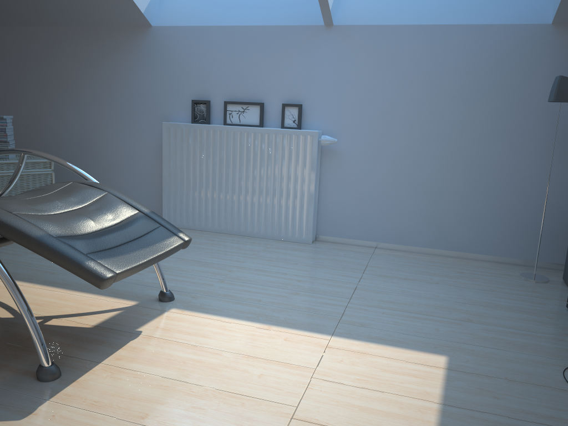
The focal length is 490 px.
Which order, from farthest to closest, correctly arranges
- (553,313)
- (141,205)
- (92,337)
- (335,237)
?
(335,237) → (553,313) → (141,205) → (92,337)

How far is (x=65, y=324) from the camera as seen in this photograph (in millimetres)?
2047

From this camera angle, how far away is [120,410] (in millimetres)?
1487

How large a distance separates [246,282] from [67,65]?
8.43 feet

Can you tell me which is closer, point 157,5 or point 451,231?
point 451,231

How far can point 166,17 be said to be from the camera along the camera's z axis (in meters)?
3.70

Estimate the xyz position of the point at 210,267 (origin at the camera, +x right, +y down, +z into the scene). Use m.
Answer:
(-0.43, 0.32, 2.89)

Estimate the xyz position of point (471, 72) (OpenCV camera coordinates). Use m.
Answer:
(1.19, -0.89, 3.12)

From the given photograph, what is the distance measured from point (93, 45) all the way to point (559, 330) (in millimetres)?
3704

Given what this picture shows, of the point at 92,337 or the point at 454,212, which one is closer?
the point at 92,337

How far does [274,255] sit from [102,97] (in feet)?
6.50

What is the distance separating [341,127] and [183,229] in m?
1.41

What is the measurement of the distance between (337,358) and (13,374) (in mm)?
1135

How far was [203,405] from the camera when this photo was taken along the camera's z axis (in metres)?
1.53

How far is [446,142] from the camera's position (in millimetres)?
3232

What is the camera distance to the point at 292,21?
3.40 m

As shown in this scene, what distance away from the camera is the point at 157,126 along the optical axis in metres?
3.84

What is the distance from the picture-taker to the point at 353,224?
11.5 feet

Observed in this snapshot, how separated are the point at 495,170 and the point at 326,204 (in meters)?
1.14

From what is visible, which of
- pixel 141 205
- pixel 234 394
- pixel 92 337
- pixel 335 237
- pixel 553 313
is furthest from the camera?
pixel 335 237

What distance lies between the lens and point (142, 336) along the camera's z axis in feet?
6.46

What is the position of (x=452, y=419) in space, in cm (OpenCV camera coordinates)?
(52, 64, 152)

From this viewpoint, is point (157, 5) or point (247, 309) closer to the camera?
point (247, 309)
